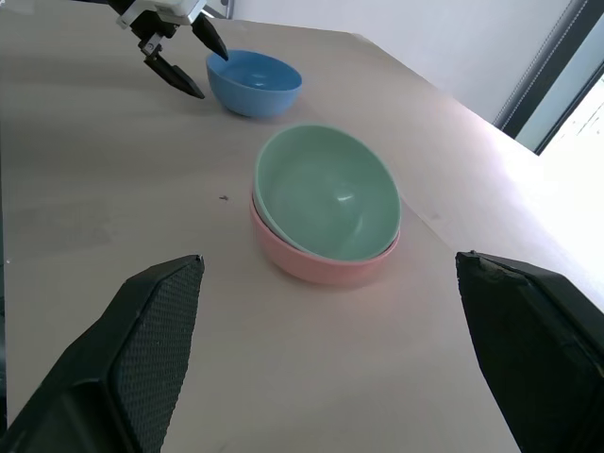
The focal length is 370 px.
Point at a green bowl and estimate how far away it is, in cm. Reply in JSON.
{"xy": [330, 192], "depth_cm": 35.6}
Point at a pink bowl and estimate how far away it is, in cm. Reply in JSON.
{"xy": [320, 263], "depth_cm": 27.9}
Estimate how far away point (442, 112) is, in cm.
73.9
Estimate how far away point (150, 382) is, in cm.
6.7
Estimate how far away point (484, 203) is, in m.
0.498
